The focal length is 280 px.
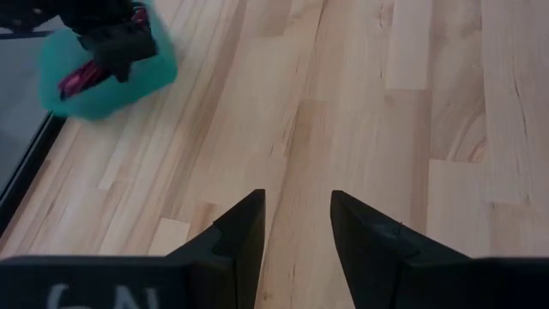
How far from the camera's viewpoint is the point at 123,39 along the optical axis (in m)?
0.255

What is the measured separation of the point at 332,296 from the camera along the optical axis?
243 millimetres

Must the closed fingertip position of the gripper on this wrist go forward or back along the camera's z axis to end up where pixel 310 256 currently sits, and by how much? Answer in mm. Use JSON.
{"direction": "forward", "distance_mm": 152}

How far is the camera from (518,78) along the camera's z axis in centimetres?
27.2

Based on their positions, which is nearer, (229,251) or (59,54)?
(229,251)

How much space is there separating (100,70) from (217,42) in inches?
6.45

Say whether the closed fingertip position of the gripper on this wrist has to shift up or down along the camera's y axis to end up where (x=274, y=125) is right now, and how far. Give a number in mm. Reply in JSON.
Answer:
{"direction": "up", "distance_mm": 57}

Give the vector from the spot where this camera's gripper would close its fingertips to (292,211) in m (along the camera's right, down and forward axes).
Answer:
(0.007, 0.036, 0.173)

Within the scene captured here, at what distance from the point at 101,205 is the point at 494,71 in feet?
1.573

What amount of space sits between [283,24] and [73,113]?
319 mm

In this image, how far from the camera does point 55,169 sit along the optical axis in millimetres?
409

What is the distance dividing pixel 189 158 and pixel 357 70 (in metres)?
0.230

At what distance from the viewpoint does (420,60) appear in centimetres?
31.0

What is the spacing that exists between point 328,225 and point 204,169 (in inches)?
6.26

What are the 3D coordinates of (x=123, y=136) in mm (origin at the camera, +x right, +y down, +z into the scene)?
(-219, -30, 395)

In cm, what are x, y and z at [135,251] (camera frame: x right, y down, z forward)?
(-16.1, 10.8, 31.5)

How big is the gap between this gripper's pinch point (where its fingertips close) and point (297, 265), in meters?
0.173

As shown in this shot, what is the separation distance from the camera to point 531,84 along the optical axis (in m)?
0.267

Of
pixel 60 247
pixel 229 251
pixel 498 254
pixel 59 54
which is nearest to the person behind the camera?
pixel 229 251

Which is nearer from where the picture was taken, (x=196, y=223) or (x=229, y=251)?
(x=229, y=251)

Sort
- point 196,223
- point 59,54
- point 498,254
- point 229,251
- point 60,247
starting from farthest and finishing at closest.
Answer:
point 59,54 → point 60,247 → point 196,223 → point 498,254 → point 229,251

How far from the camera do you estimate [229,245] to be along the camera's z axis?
64 mm

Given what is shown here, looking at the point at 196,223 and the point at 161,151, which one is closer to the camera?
the point at 196,223

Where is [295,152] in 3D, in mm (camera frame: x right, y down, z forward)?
(21, -6, 308)

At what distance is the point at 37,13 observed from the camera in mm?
251

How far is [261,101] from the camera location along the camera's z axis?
0.350 meters

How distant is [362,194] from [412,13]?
24.0 cm
